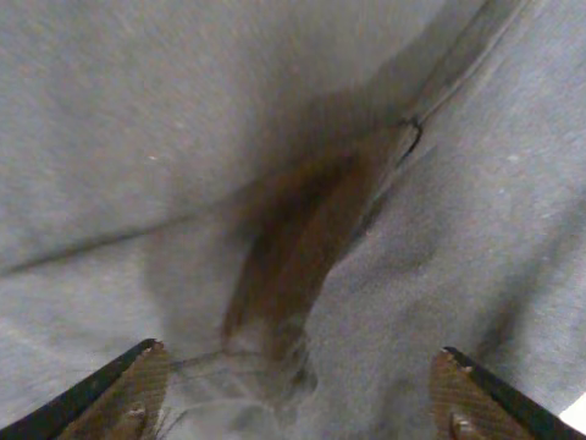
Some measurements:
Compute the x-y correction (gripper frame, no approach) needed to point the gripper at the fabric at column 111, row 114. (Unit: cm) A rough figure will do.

Move 6 centimetres to the left and 5 centimetres up.

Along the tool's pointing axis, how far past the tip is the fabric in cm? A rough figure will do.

Roughly 7 centimetres ahead of the tips.

